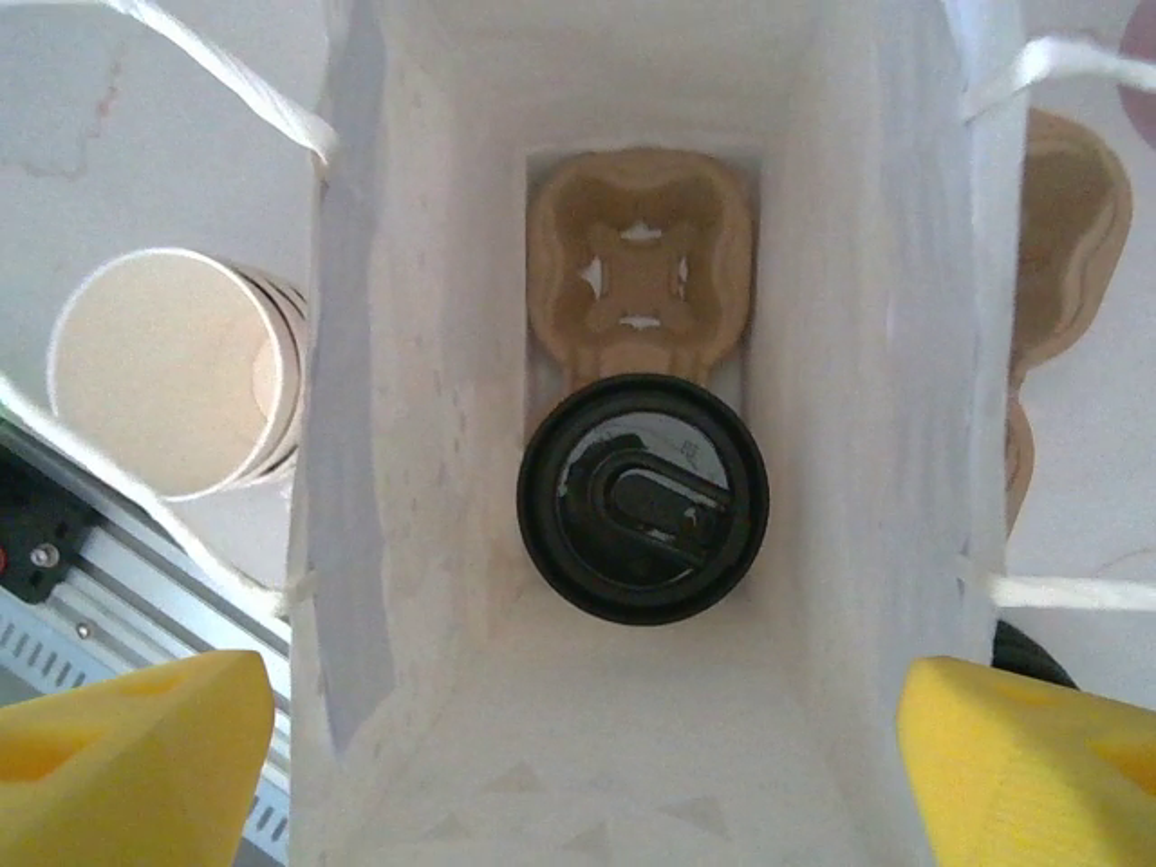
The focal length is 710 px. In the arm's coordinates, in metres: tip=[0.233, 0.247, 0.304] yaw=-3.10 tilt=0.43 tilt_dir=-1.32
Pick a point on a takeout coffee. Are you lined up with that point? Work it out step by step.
Takeout coffee: at (643, 501)
Going straight down, the gripper lands at: (624, 514)
Gap right in the image ≈ 0.007 m
Gap up in the image ≈ 0.005 m
Image right, in the arm's axes = (cos(yaw), sin(yaw)) = (cos(-3.10), sin(-3.10)) = (-0.999, -0.042)
Image up, in the arm's axes = (-sin(yaw), cos(yaw)) = (0.042, -0.999)
Move = gap right × image right + gap up × image up = 0.007 × (-0.999, -0.042) + 0.005 × (0.042, -0.999) = (-0.007, -0.005) m
New position = tip + move = (0.233, 0.247) + (-0.007, -0.005) = (0.226, 0.242) m
Length of the move = √((-0.007)² + (-0.005)²) = 0.009 m
Lined up (within 0.02 m)? 0.009 < 0.02, so yes
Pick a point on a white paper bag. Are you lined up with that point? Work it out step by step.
White paper bag: at (867, 271)
Going straight down, the gripper lands at: (624, 514)
Gap right in the image ≈ 0.060 m
Gap up in the image ≈ 0.069 m
Image right, in the arm's axes = (cos(yaw), sin(yaw)) = (cos(-3.10), sin(-3.10)) = (-0.999, -0.042)
Image up, in the arm's axes = (-sin(yaw), cos(yaw)) = (0.042, -0.999)
Move = gap right × image right + gap up × image up = 0.060 × (-0.999, -0.042) + 0.069 × (0.042, -0.999) = (-0.057, -0.071) m
New position = tip + move = (0.233, 0.247) + (-0.057, -0.071) = (0.176, 0.176) m
Length of the move = √((-0.057)² + (-0.071)²) = 0.091 m
Lined up (within 0.02 m)? 0.091 ≥ 0.02, so no
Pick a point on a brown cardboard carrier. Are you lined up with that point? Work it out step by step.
Brown cardboard carrier: at (638, 271)
Going straight down, the gripper lands at: (624, 514)
Gap right in the image ≈ 0.001 m
Gap up in the image ≈ 0.106 m
Image right, in the arm's axes = (cos(yaw), sin(yaw)) = (cos(-3.10), sin(-3.10)) = (-0.999, -0.042)
Image up, in the arm's axes = (-sin(yaw), cos(yaw)) = (0.042, -0.999)
Move = gap right × image right + gap up × image up = 0.001 × (-0.999, -0.042) + 0.106 × (0.042, -0.999) = (0.003, -0.106) m
New position = tip + move = (0.233, 0.247) + (0.003, -0.106) = (0.236, 0.141) m
Length of the move = √(0.003² + (-0.106)²) = 0.106 m
Lined up (within 0.02 m)? 0.106 ≥ 0.02, so no
